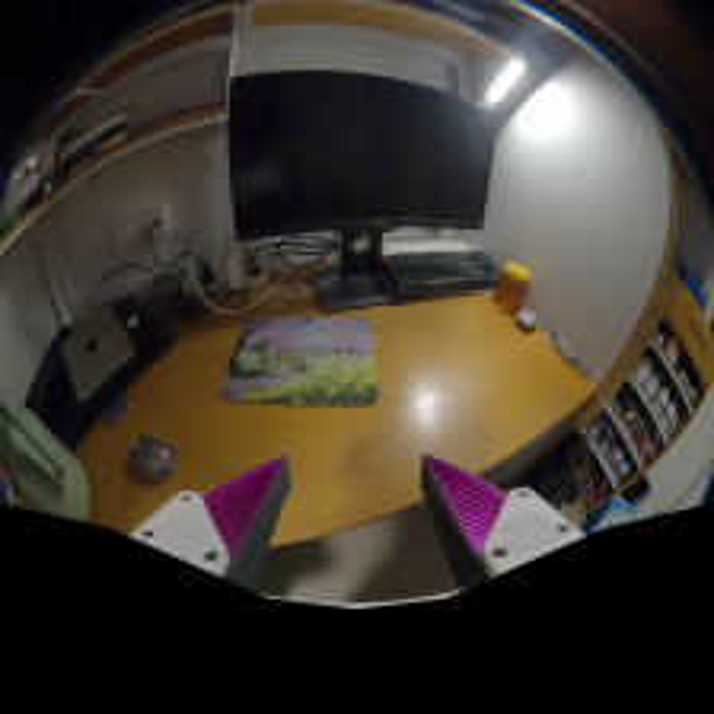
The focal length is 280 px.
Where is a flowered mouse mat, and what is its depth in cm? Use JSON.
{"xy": [307, 358], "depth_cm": 49.4}
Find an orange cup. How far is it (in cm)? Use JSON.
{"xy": [514, 288], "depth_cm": 60.7}
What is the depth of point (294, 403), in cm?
42.7
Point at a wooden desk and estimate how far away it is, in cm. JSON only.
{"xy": [447, 384], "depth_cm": 47.7}
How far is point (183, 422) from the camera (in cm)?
37.9
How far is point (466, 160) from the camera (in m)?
0.445
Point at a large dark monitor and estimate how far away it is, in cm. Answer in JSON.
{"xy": [358, 148], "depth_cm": 38.5}
